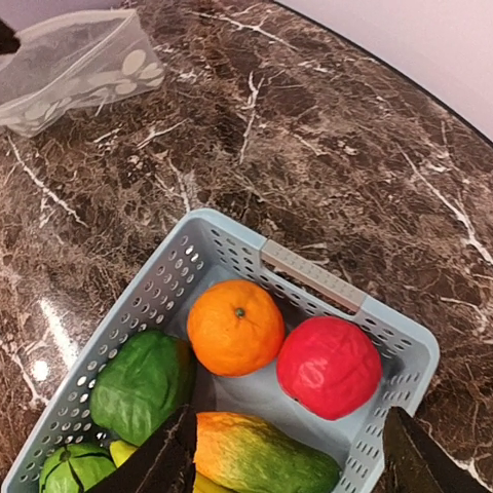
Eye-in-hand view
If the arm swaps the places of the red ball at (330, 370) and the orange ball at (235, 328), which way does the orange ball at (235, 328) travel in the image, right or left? right
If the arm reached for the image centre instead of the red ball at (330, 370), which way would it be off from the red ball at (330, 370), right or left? left
